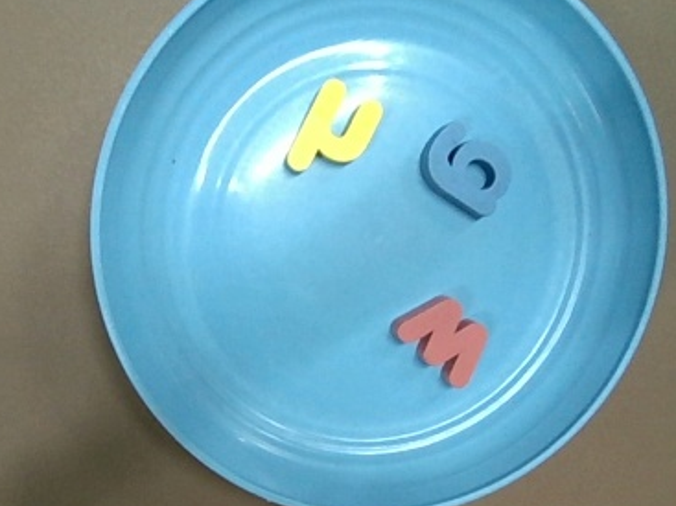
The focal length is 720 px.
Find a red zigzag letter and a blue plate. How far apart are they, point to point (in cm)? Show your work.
Red zigzag letter: at (452, 341), depth ≈ 26.2 cm
Blue plate: at (258, 282), depth ≈ 25.3 cm
Offset across the image ≈ 7.4 cm
Depth offset = 26.2 − 25.3 = 0.9 cm
Total distance = √(offset across the image² + depth offset²) = √(7.4² + 0.9²) = 7.5 cm
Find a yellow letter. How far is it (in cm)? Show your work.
Location: (315, 138)
Edges: (304, 119), (363, 149)
Apparent size = √((363 − 304)² + (149 − 119)²) = 66 px
Actual size ≈ 2.2 cm
Depth = focal length × actual size ÷ apparent size = 720 × 2.2 ÷ 66 = 24.0 cm
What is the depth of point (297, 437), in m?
0.260
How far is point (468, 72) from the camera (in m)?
0.249
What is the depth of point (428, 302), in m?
0.262
